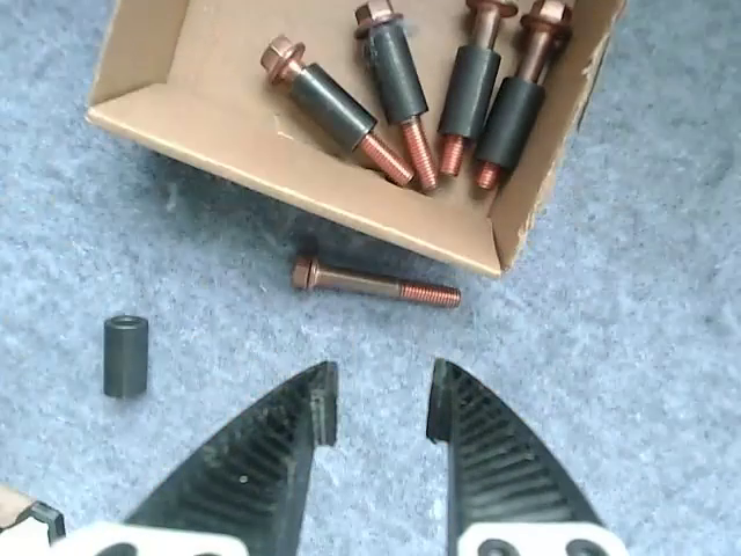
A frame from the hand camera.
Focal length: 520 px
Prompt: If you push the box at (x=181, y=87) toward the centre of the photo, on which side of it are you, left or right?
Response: Left.

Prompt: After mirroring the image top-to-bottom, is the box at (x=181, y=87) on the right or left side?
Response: Left.

